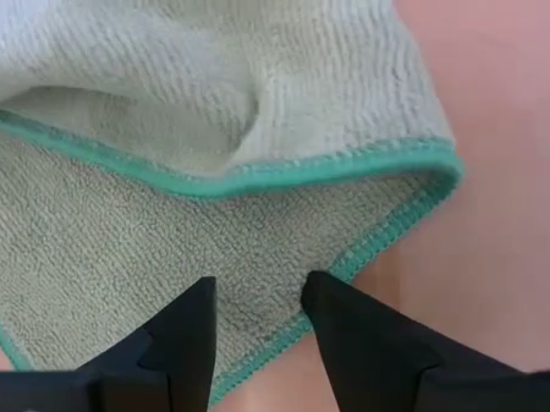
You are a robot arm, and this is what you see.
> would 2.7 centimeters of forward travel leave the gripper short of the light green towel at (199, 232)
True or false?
False
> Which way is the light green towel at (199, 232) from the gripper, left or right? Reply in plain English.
That's left.
